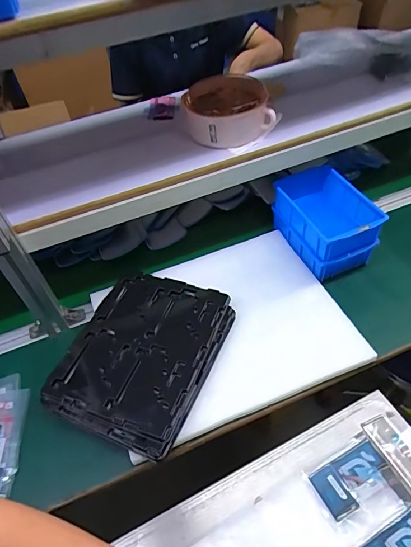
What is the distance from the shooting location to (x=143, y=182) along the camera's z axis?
63.4 cm

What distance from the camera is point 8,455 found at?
58.6 centimetres

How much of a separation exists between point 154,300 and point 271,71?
56.2cm

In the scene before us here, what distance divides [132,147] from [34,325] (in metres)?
0.373

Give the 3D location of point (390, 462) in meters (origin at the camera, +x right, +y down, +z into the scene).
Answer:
(0.257, 0.263, 0.545)

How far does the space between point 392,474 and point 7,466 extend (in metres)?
0.550

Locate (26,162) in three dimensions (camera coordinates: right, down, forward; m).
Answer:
(-0.320, -0.198, 0.700)

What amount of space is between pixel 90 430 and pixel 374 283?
0.592 metres

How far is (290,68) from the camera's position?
87.2 cm

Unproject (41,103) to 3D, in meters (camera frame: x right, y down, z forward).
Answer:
(-0.763, -0.794, 1.825)

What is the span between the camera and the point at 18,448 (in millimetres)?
592

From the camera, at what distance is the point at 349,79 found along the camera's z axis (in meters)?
0.777

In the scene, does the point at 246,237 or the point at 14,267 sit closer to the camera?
the point at 14,267

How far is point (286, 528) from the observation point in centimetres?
51.9

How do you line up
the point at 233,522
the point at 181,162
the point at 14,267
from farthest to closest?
1. the point at 181,162
2. the point at 14,267
3. the point at 233,522

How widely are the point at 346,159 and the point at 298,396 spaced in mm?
560

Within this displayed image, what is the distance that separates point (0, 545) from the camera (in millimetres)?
337

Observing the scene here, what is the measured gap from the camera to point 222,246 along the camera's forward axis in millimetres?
821

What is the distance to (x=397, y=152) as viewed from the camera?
3.969 feet

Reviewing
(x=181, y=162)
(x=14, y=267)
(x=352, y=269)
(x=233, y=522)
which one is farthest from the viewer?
(x=352, y=269)

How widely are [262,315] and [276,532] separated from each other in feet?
1.109

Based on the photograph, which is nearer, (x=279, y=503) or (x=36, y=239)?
(x=279, y=503)

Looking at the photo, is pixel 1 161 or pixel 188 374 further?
pixel 1 161
